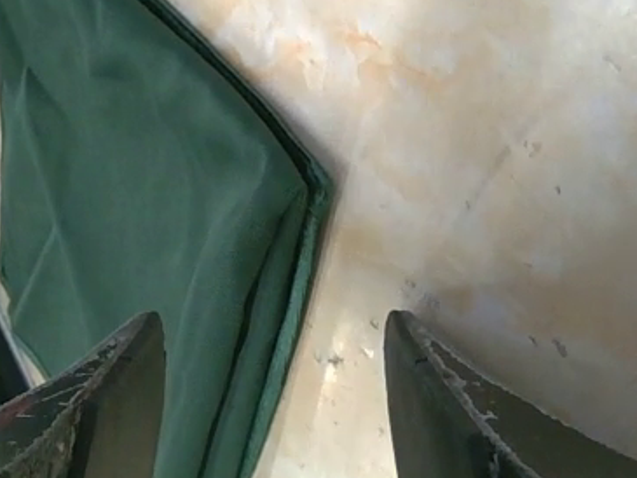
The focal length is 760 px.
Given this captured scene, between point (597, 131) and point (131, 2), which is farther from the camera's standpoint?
point (131, 2)

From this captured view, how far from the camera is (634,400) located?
0.112 meters

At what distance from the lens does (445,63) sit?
0.420 ft

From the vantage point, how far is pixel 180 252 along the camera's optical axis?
0.220 meters

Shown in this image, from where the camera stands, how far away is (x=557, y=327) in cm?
12.0

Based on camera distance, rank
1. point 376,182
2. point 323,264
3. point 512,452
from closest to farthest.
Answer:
point 512,452 < point 376,182 < point 323,264

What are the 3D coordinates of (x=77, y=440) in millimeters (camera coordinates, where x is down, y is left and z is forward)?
(23, 28, 86)

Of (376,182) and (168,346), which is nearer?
(376,182)

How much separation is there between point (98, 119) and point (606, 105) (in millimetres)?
183

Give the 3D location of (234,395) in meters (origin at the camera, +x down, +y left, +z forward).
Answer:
(0.041, 0.022, 0.198)

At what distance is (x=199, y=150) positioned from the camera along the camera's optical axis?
0.639ft

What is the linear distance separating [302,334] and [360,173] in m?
0.049

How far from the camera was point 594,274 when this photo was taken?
113mm

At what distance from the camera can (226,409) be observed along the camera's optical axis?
20.2 cm

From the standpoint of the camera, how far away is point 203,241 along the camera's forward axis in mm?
204

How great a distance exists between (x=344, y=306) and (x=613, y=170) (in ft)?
0.243

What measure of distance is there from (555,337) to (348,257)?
5.3 centimetres

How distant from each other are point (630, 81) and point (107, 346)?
0.285 feet

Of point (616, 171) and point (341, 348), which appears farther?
point (341, 348)

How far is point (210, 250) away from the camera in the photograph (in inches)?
7.31

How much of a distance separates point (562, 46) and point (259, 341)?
0.346 feet

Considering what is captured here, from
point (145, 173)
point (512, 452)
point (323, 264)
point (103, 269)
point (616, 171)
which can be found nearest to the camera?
point (512, 452)

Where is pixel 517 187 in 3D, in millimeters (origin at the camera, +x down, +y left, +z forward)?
(-8, -32, 121)
